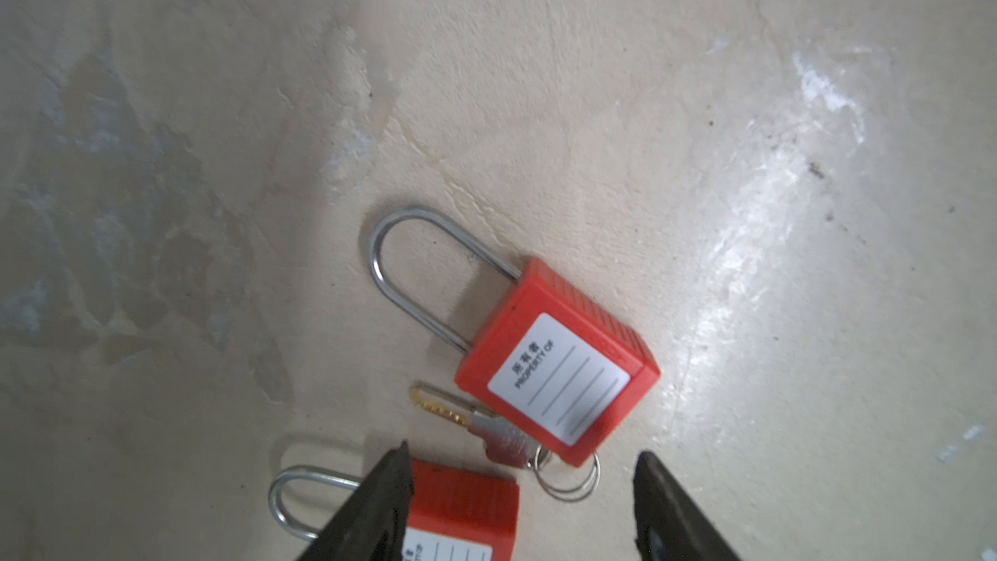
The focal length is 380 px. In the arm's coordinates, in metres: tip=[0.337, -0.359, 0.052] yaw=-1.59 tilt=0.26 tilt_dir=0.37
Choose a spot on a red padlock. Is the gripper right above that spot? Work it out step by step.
Red padlock: at (555, 352)
Going straight down, the gripper lands at: (524, 430)
Gap right in the picture ~ 0.009 m
Gap up in the picture ~ 0.023 m
Picture right, in the arm's axes = (cos(yaw), sin(yaw)) = (cos(-1.59), sin(-1.59)) = (-0.019, -1.000)
Picture up, in the arm's axes = (-sin(yaw), cos(yaw)) = (1.000, -0.019)
Move = gap right * picture right + gap up * picture up = 0.009 * (-0.019, -1.000) + 0.023 * (1.000, -0.019) = (0.023, -0.009) m
Goal = tip + move = (0.337, -0.359) + (0.023, -0.009) = (0.360, -0.368) m
Distance to move = sqrt(0.023**2 + (-0.009)**2) = 0.025 m
Lined up (within 0.02 m)? 0.025 >= 0.02, so no
